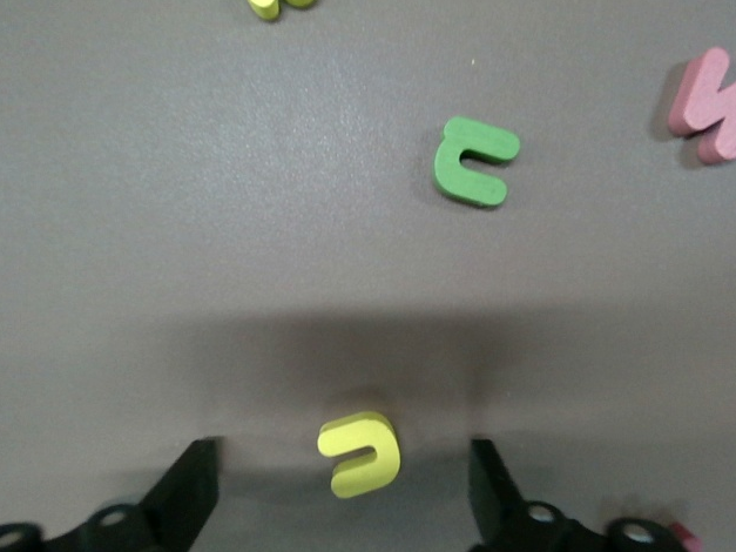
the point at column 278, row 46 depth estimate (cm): 14.2
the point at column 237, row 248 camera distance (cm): 14.5
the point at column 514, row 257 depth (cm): 14.9
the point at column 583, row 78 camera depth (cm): 14.6
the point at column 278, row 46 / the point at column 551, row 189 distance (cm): 9.8
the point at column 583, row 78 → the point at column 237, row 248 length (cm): 12.4
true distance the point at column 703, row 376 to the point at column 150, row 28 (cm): 21.4
